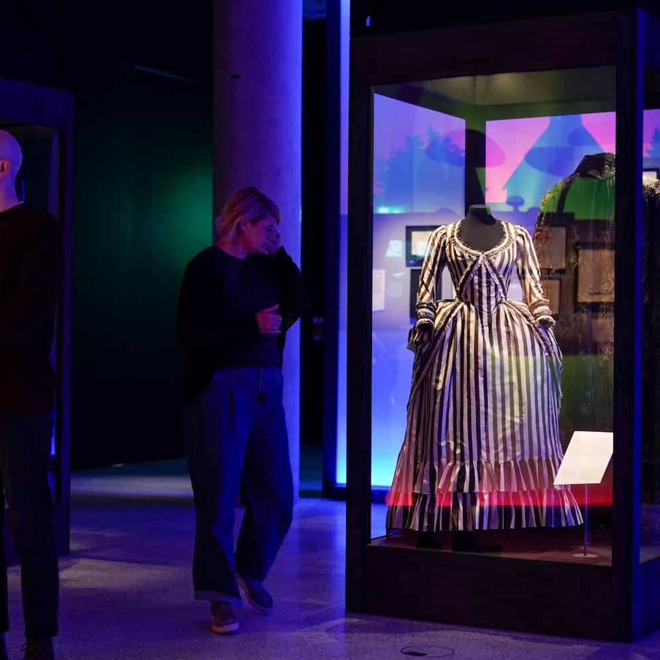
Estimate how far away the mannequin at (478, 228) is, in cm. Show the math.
Edges: (481, 204), (481, 252)
True size ≈ 17.9 cm
Apparent size = 252 − 204 = 48 px
Focal length ≈ 1330 px
Distance from the camera = focal length × true size / apparent size = 1330 × 17.9 / 48 = 496.0 cm
